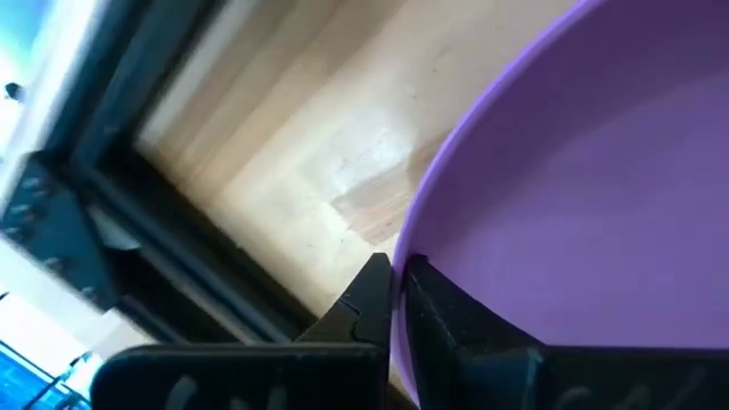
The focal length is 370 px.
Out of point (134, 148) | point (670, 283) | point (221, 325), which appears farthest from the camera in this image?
point (221, 325)

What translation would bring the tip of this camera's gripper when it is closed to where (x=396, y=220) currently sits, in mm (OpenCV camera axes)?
(1, -15, 25)

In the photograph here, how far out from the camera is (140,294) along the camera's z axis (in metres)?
0.175

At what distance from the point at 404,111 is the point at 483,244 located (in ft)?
0.159

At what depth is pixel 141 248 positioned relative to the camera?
0.488 ft

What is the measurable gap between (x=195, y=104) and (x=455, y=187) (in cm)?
9.4

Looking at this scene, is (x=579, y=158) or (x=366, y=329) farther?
(x=579, y=158)

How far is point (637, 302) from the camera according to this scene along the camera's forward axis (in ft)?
0.407

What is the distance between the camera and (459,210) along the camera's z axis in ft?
0.356

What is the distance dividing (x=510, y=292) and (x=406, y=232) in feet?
0.177

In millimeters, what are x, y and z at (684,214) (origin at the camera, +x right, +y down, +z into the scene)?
(93, 2, 107)

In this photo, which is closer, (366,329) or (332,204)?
(366,329)

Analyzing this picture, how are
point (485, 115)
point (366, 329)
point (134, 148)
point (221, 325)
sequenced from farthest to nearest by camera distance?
point (221, 325)
point (134, 148)
point (485, 115)
point (366, 329)

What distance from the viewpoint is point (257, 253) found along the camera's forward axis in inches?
6.34

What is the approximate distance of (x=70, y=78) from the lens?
0.113 m

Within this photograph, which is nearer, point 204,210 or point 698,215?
point 698,215

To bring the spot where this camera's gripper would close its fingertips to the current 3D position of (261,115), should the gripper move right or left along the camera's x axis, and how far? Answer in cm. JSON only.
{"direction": "left", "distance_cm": 4.6}

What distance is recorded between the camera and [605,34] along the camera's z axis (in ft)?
0.280

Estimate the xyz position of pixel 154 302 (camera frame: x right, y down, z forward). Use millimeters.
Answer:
(-103, 46, 178)

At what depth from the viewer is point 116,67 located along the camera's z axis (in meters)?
0.109

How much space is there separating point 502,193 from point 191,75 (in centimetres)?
10.8

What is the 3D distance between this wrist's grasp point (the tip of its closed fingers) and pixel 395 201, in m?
0.030

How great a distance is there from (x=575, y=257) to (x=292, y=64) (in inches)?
4.37

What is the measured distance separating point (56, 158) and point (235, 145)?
0.220 feet

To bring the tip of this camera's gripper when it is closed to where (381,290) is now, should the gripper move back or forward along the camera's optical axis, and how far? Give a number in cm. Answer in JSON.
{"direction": "back", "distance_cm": 3.0}

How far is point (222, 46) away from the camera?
0.116 meters

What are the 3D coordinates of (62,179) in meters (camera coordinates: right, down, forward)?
(-0.114, -0.011, 0.136)
